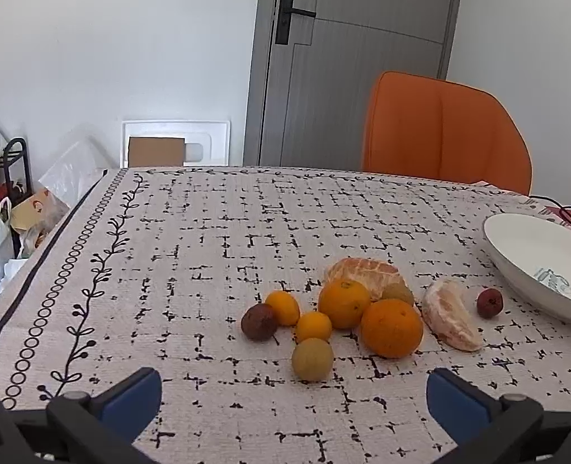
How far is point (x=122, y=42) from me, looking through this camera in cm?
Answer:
148.9 centimeters.
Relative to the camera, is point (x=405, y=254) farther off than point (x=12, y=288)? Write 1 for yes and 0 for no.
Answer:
1
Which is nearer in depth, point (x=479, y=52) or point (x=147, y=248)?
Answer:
Point (x=147, y=248).
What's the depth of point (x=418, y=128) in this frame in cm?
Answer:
86.2 centimeters.
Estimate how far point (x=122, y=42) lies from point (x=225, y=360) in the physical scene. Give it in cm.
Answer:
163.2 centimeters.
